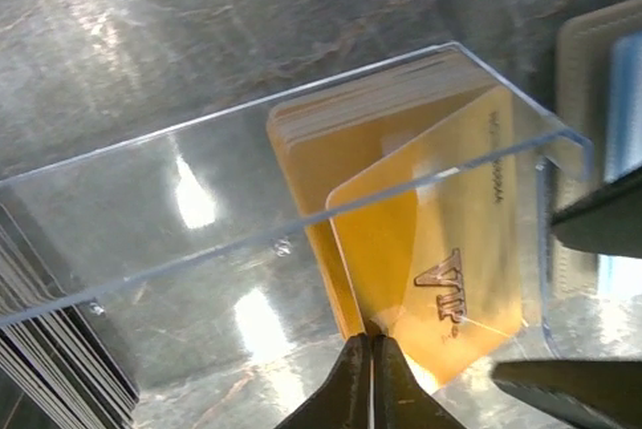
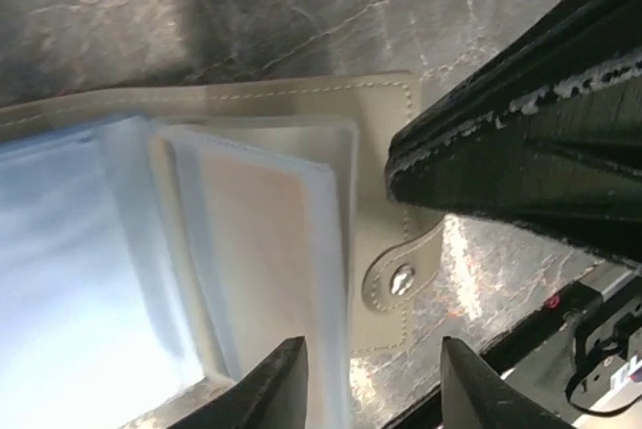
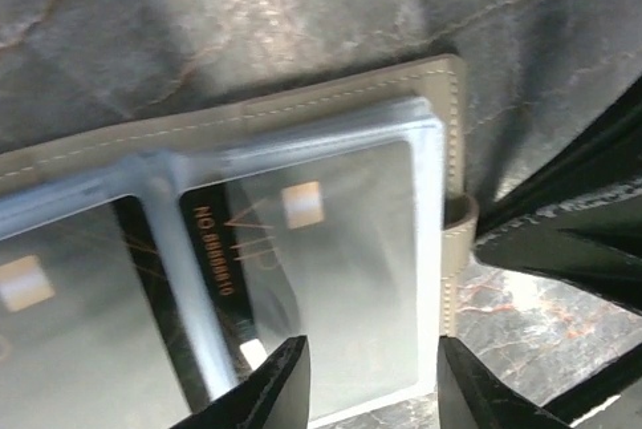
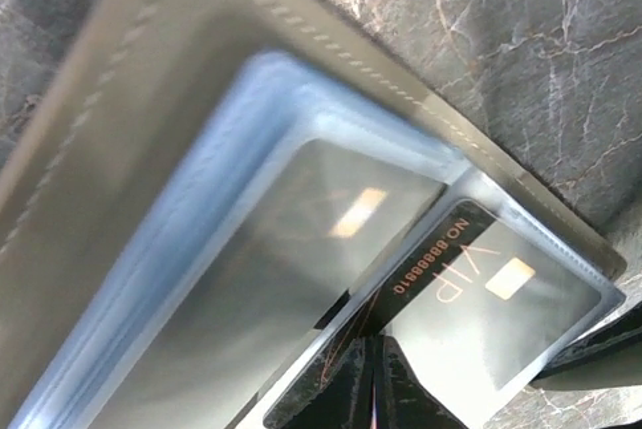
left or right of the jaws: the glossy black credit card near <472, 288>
Right
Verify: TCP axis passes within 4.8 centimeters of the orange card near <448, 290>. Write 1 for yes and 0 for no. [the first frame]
1
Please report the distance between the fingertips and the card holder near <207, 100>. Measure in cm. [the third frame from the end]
8.3 centimeters
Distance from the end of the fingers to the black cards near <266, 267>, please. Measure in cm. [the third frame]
3.4 centimeters
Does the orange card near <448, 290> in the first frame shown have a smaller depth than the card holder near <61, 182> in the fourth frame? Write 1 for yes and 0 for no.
0
